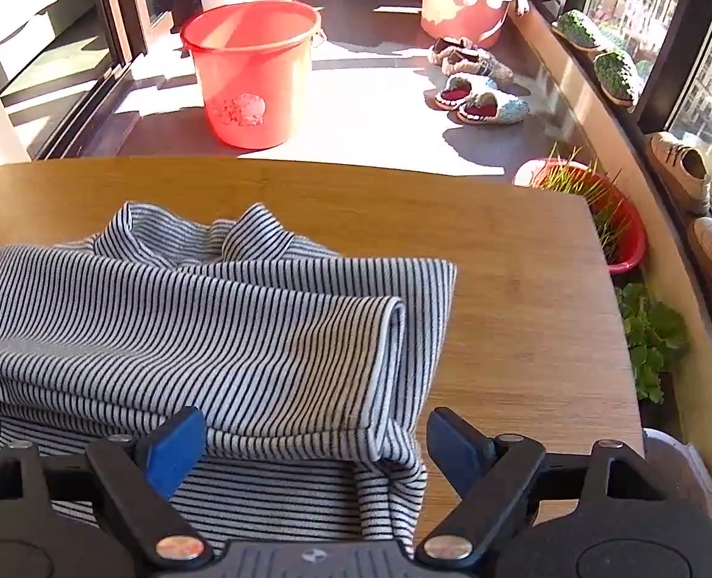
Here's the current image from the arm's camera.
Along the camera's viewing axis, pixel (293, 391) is 204 mm out.
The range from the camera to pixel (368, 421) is 184 mm.
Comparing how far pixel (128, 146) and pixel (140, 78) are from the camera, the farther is pixel (140, 78).
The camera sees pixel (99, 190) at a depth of 319 mm.
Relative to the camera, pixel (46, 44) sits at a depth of 1466 mm.
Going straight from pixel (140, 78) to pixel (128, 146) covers 410 mm.
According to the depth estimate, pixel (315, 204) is 320 mm from the camera.
